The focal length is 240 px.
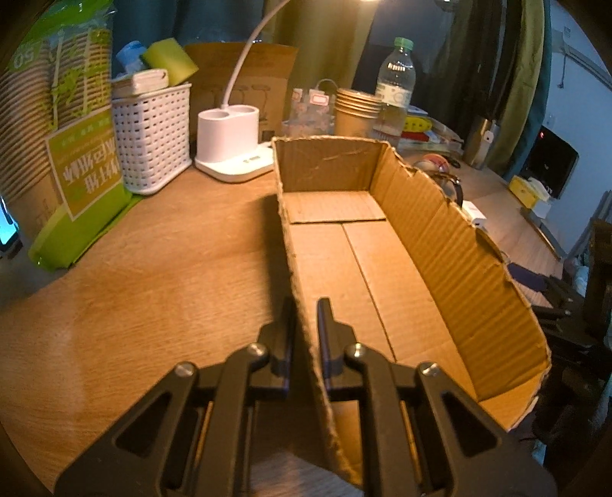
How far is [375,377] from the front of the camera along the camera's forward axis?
0.06 m

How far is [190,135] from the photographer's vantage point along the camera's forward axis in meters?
0.29

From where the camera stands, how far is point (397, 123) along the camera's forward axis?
1.113ft

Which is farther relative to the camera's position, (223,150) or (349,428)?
(223,150)

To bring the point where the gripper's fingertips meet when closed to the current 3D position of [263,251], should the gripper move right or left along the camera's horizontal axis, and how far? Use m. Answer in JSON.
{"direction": "left", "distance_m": 0.032}

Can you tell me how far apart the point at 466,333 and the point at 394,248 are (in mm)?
103

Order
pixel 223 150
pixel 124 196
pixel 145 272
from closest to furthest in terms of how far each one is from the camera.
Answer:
pixel 145 272, pixel 124 196, pixel 223 150

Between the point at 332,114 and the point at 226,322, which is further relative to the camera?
the point at 332,114

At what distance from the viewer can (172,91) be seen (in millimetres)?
182

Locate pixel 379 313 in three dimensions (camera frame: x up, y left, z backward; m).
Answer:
(-0.050, -0.056, -0.163)

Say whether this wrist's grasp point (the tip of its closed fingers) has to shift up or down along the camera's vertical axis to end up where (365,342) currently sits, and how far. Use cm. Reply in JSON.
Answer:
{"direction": "down", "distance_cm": 3.0}

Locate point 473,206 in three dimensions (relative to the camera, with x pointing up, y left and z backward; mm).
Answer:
(60, -254, -280)

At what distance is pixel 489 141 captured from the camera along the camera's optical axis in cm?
42.2

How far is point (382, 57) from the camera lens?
1.669 feet

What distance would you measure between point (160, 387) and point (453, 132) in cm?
79.0

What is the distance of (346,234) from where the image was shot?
0.712ft

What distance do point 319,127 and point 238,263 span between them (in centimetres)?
23.8

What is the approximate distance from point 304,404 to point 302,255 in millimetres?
118

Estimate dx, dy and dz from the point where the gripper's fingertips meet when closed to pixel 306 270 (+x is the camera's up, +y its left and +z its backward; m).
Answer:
(0.015, -0.003, -0.056)

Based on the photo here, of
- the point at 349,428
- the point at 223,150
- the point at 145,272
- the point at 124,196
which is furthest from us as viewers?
the point at 223,150

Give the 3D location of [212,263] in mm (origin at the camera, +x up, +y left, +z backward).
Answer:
(-13, 71, -172)

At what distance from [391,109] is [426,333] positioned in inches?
13.39

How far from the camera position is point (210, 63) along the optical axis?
22.2cm

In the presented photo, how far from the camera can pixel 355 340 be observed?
0.280 ft

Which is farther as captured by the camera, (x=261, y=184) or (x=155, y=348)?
(x=261, y=184)

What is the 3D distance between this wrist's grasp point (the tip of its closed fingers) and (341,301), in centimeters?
4.9
